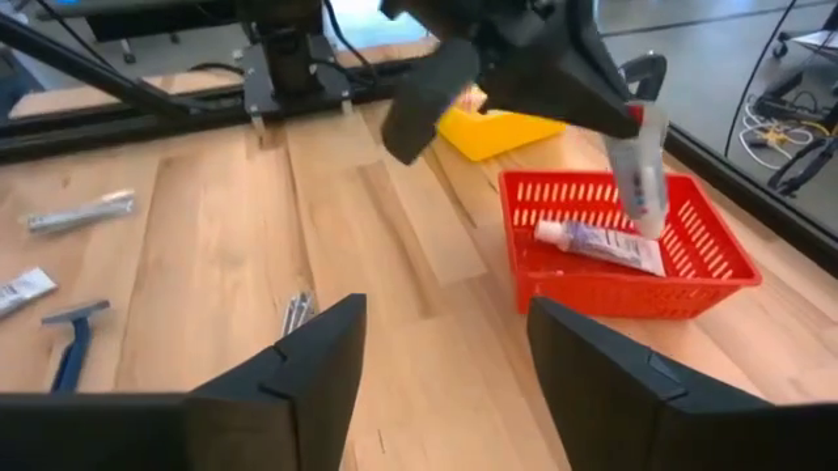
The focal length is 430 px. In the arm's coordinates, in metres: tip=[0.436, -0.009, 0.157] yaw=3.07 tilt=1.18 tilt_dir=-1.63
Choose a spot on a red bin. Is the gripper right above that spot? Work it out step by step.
Red bin: at (616, 283)
Where the gripper would land: below the image
Offset right in the image ≈ 0.112 m
Offset up in the image ≈ 0.107 m
Image right, in the arm's axes = (cos(yaw), sin(yaw)) = (cos(3.07), sin(3.07)) = (-0.997, 0.072)
Image up, in the arm's axes = (-sin(yaw), cos(yaw)) = (-0.072, -0.997)
Move = offset right × image right + offset up × image up = 0.112 × (-0.997, 0.072) + 0.107 × (-0.072, -0.997) = (-0.119, -0.099) m
New position = tip + move = (0.436, -0.009) + (-0.119, -0.099) = (0.317, -0.108) m
Length of the move = √((-0.119)² + (-0.099)²) = 0.155 m
Lined up (within 0.02 m)? 0.155 ≥ 0.02, so no
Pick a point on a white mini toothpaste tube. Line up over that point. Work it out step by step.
White mini toothpaste tube: at (639, 165)
Where the gripper would land: below the image
Offset right in the image ≈ 0.110 m
Offset up in the image ≈ 0.128 m
Image right, in the arm's axes = (cos(yaw), sin(yaw)) = (cos(3.07), sin(3.07)) = (-0.997, 0.072)
Image up, in the arm's axes = (-sin(yaw), cos(yaw)) = (-0.072, -0.997)
Move = offset right × image right + offset up × image up = 0.110 × (-0.997, 0.072) + 0.128 × (-0.072, -0.997) = (-0.119, -0.120) m
New position = tip + move = (0.436, -0.009) + (-0.119, -0.120) = (0.317, -0.129) m
Length of the move = √((-0.119)² + (-0.120)²) = 0.169 m
Lined up before moving (within 0.02 m)? 0.169 ≥ 0.02, so no
